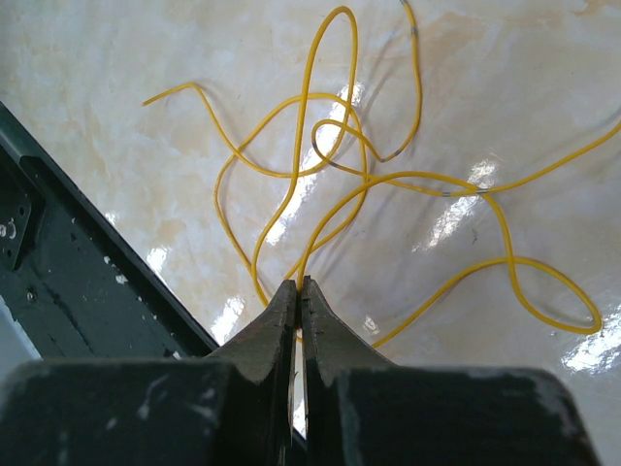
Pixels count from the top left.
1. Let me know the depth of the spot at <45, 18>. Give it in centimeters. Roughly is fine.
26 cm
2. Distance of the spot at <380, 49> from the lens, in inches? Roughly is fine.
6 in
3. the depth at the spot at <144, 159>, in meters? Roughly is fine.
0.23 m
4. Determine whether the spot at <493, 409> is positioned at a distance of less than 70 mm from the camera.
yes
